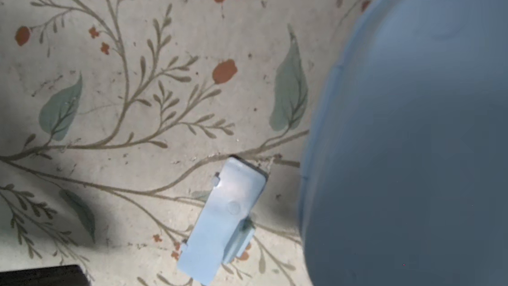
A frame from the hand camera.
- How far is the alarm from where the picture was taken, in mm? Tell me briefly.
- About 65 millimetres.
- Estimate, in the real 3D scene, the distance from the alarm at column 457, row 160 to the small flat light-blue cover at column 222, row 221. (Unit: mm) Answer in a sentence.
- I get 88 millimetres.
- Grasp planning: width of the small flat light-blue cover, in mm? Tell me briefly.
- The small flat light-blue cover: about 23 millimetres.
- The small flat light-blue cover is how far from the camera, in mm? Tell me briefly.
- Estimated at 128 millimetres.
